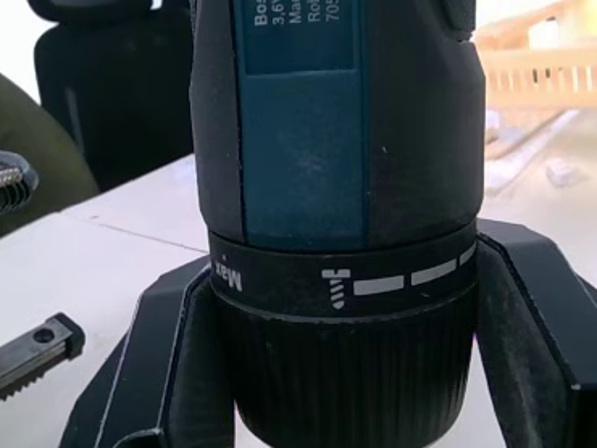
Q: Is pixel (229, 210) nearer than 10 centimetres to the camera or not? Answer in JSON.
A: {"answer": true}
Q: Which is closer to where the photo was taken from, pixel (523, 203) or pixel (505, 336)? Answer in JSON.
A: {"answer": "pixel (505, 336)"}
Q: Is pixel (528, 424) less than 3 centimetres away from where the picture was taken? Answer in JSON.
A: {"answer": false}
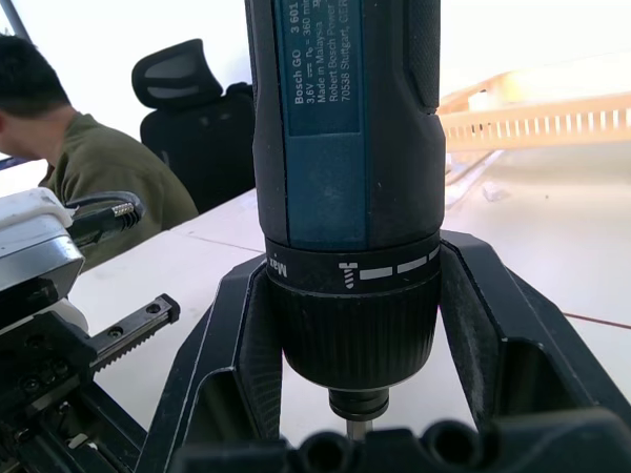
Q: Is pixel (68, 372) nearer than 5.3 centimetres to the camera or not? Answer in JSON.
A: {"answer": false}
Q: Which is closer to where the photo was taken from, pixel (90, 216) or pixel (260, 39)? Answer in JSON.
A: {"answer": "pixel (260, 39)"}
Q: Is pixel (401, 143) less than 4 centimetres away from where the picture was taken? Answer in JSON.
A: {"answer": false}
